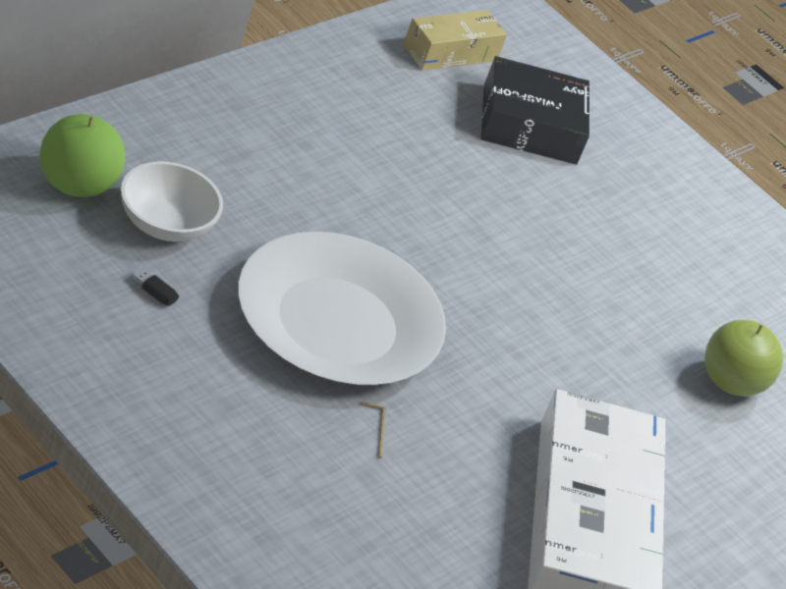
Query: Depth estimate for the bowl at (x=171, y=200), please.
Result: Maybe 1.9 meters.
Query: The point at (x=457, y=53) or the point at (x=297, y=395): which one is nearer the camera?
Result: That would be the point at (x=297, y=395).
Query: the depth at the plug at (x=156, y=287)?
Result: That's 1.8 meters.
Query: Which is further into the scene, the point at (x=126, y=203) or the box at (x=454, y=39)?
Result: Looks like the box at (x=454, y=39).
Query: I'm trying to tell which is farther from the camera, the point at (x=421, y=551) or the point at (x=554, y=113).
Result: The point at (x=554, y=113) is farther.
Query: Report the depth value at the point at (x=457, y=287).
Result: I'd estimate 1.9 meters.
